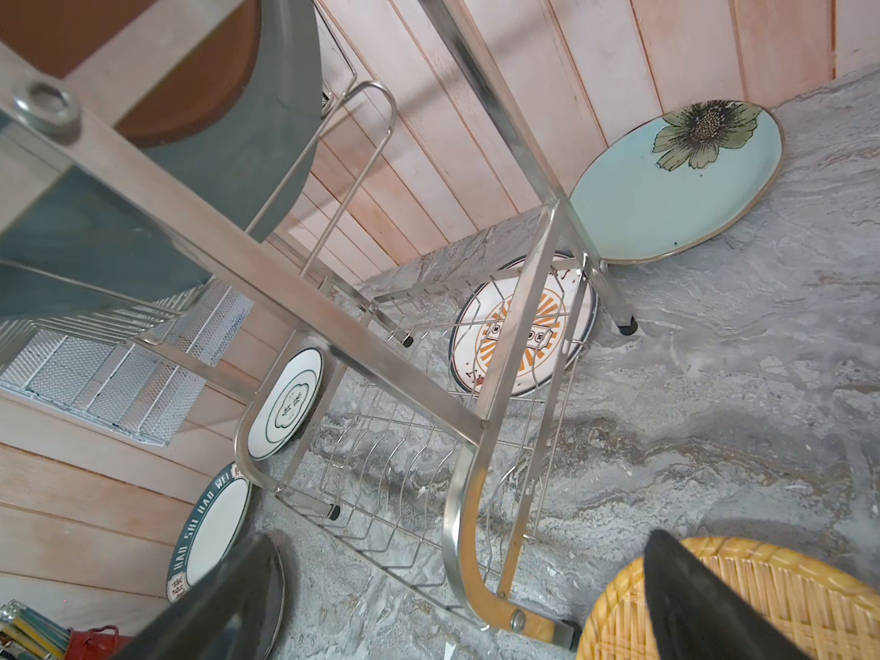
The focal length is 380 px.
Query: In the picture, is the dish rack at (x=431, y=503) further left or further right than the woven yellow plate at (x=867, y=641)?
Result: Left
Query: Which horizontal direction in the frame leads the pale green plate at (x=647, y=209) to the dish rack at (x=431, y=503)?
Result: Left
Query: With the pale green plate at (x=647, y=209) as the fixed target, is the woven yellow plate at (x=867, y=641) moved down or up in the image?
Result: Up
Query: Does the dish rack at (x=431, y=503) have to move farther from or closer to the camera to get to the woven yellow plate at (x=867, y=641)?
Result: Closer
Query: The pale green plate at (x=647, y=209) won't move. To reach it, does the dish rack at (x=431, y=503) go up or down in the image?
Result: Up
